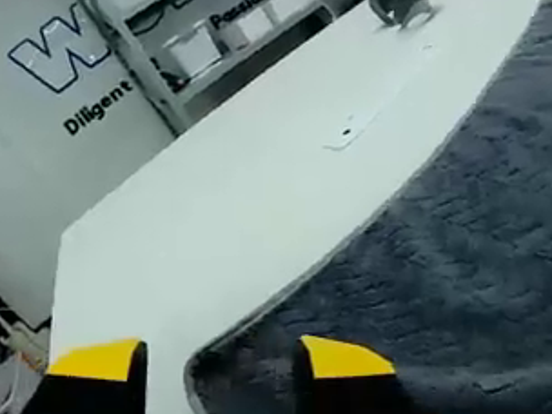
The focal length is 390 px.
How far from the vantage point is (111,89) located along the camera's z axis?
7.543ft

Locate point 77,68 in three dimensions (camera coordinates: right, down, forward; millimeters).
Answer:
(-1294, -896, 2142)

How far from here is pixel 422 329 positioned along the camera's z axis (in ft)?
0.674

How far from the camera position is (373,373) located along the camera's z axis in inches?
3.56

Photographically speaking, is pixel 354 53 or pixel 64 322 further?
pixel 354 53

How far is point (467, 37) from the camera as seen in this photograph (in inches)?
19.82

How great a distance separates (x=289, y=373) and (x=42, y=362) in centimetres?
225.6

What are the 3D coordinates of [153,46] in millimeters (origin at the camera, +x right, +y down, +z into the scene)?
(-827, -1093, 2353)

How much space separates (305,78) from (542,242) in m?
0.654

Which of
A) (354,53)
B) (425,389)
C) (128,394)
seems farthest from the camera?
(354,53)

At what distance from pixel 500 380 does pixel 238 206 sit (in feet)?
1.268

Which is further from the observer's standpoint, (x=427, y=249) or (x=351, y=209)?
(x=351, y=209)

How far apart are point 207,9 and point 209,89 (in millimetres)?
645

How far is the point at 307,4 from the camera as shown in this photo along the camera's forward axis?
219.0 cm

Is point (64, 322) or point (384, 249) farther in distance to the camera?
point (64, 322)

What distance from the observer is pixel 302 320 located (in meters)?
0.262

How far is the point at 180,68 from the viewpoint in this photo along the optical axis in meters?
2.131

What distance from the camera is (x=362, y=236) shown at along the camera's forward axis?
0.300 m

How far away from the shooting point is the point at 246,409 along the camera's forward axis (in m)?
0.217

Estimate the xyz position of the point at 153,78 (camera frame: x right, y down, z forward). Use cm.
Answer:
(-64.7, -67.7, 188.0)

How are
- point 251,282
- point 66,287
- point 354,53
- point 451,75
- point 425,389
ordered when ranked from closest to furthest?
1. point 425,389
2. point 251,282
3. point 451,75
4. point 66,287
5. point 354,53

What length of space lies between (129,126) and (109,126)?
140 millimetres

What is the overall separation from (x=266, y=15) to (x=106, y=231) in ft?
6.523
